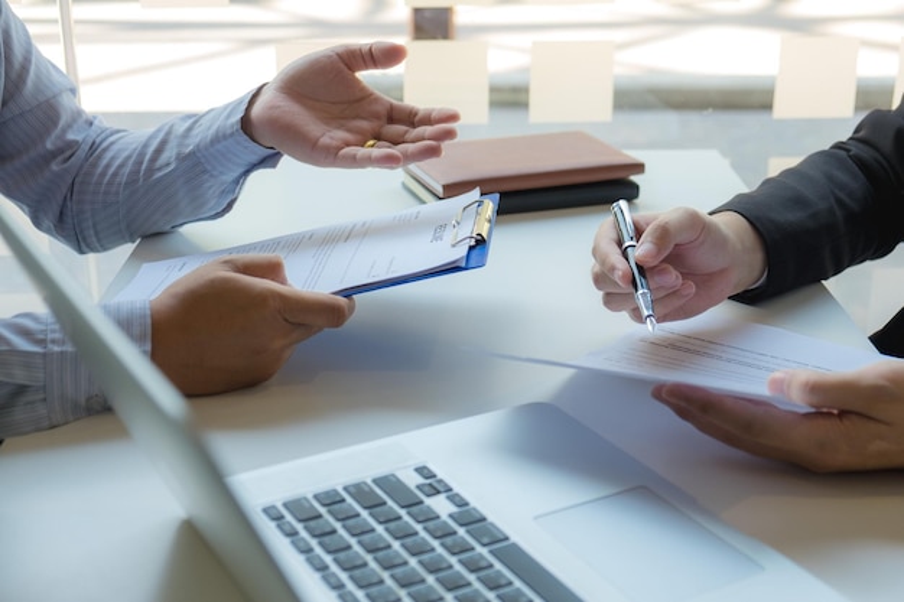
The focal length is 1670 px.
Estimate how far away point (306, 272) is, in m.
1.295
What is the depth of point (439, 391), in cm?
119.9
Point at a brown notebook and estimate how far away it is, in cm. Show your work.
Pixel: (523, 163)
Edge pixels: (405, 169), (639, 160)
Span in the image = sqrt((639 - 405)^2 + (169 - 160)^2) = 234 px
Actual span: about 22.3 cm
Distance from the camera = focal length * actual span / span in the image = 1670 * 22.3 / 234 = 159.1 cm
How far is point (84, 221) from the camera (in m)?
1.531
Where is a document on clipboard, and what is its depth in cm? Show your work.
Pixel: (357, 250)
Edge pixels: (120, 290), (493, 227)
Span in the image = sqrt((493 - 120)^2 + (290 - 227)^2) = 378 px
Actual span: about 29.6 cm
Distance from the camera = focal length * actual span / span in the image = 1670 * 29.6 / 378 = 130.8 cm
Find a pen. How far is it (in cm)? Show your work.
Pixel: (636, 269)
Edge pixels: (617, 201), (652, 331)
Span in the image = sqrt((652 - 617)^2 + (331 - 201)^2) = 135 px
Actual span: about 10.4 cm
Distance from the camera = focal length * actual span / span in the image = 1670 * 10.4 / 135 = 128.7 cm
